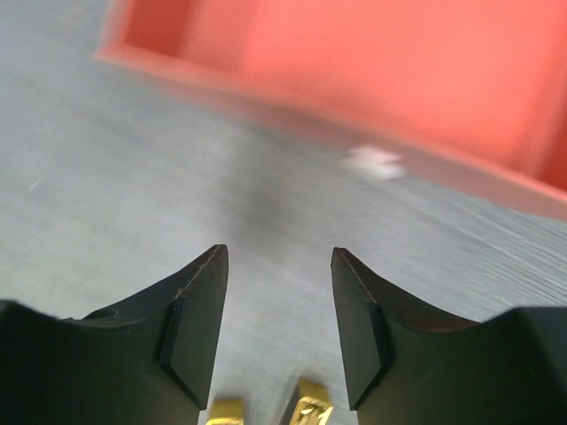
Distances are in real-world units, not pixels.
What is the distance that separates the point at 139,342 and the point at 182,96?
0.20 metres

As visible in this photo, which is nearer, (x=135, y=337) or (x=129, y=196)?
(x=135, y=337)

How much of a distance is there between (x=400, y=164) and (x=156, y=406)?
0.671 feet

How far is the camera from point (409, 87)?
233 millimetres

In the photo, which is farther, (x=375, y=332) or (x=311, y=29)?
(x=311, y=29)

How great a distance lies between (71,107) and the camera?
0.23m

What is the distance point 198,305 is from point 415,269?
189mm

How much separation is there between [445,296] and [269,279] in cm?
12.8

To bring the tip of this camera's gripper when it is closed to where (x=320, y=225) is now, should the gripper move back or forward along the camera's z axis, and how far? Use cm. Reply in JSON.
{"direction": "forward", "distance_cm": 9.1}

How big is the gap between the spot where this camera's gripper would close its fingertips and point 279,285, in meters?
0.10

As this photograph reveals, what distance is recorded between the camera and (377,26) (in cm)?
22.9

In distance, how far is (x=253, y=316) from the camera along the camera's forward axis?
243 mm

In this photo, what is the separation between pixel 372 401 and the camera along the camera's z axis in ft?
0.27

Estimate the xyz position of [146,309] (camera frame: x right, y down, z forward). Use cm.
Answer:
(-3.1, 2.2, 7.8)

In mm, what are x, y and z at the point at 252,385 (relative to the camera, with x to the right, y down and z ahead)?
(-23, 124, 246)

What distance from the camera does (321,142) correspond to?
23.5cm

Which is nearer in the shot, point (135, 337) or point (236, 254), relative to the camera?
point (135, 337)

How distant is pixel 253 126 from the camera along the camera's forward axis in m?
0.23

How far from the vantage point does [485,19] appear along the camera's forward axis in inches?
9.10

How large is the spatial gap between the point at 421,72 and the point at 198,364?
0.738 feet

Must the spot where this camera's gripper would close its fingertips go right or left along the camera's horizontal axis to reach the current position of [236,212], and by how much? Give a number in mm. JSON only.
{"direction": "left", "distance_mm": 30}

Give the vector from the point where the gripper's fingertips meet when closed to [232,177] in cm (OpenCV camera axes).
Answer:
(-3.3, -4.1, 8.5)

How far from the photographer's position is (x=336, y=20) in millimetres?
228

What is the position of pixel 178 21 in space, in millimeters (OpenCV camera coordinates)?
(-64, -114, 206)
